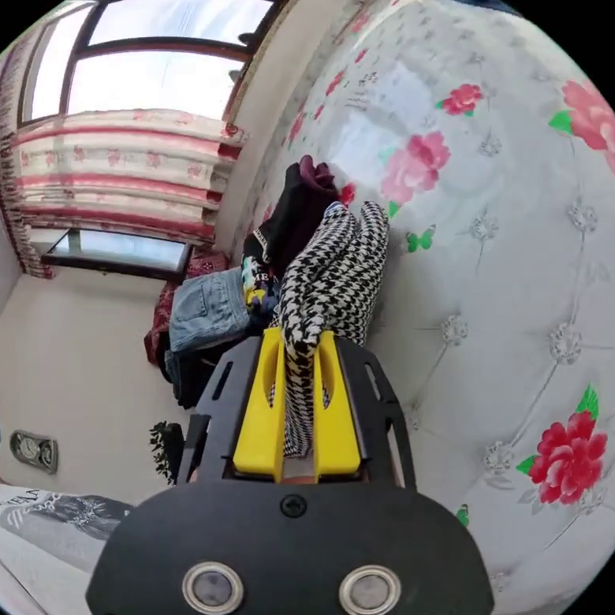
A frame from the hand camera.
Q: Pick the farther one: the point at x=222, y=247 or the point at x=109, y=269. Use a full sentence.
A: Of the point at x=222, y=247 and the point at x=109, y=269, the camera is farther from the point at x=222, y=247.
Q: Pick the farther one: the point at x=217, y=247 or the point at x=149, y=177. Use a full sentence.
A: Of the point at x=217, y=247 and the point at x=149, y=177, the camera is farther from the point at x=217, y=247.
Q: Pick the farther one: the point at x=118, y=248 or the point at x=87, y=333. Use a full sentence.
A: Of the point at x=118, y=248 and the point at x=87, y=333, the camera is farther from the point at x=118, y=248.
